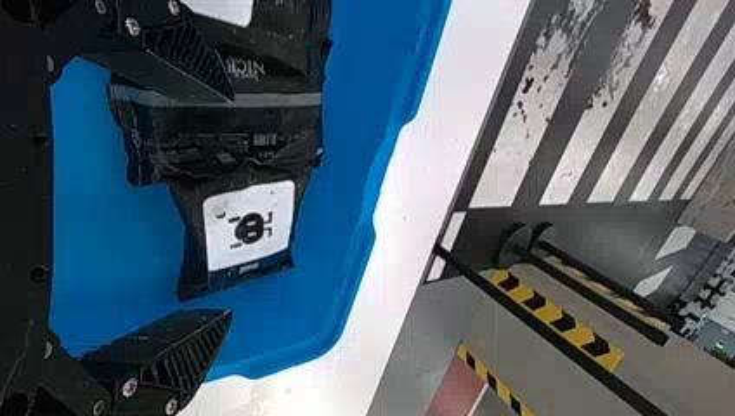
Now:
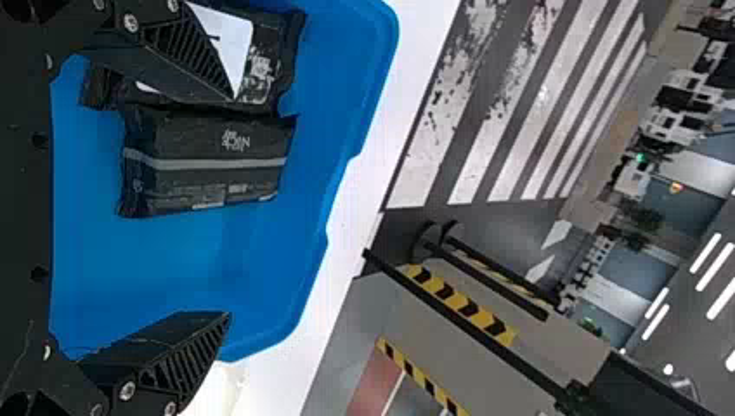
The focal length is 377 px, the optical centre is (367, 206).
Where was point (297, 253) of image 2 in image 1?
[337, 250]
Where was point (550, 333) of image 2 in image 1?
[668, 359]
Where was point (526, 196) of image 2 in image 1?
[636, 198]
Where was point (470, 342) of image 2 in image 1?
[565, 361]
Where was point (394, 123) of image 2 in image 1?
[469, 93]
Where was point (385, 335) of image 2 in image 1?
[467, 343]
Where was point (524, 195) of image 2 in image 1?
[634, 196]
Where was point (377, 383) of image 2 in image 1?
[459, 390]
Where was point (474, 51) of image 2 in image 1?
[573, 30]
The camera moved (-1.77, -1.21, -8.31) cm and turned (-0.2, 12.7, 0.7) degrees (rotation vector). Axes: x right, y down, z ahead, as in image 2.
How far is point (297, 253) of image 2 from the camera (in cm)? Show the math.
Match in image 1: (337, 250)
Lens distortion: small
With the camera's turn undone = (337, 250) rotated by (0.2, -12.7, -0.7) degrees = (251, 251)
Shift in x = 251 - 297 = -46 px
Pixels from centre = 251 - 367 = -116 px
Depth = (focal length × move right - pixels from centre × move ahead) / shift = (377 × (-1.77) - (-116) × (-8.31)) / (-46) = (-667.29 - 963.96) / (-46) = -1631.25 / (-46) = 35.5 cm
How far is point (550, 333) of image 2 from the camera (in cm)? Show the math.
Match in image 1: (668, 359)
Lens distortion: small
With the camera's turn undone = (668, 359) rotated by (0.2, -12.7, -0.7) degrees = (551, 335)
Shift in y = 335 - 333 = 2 px, too small to triangulate
Estimated depth ≈ 234.5 cm
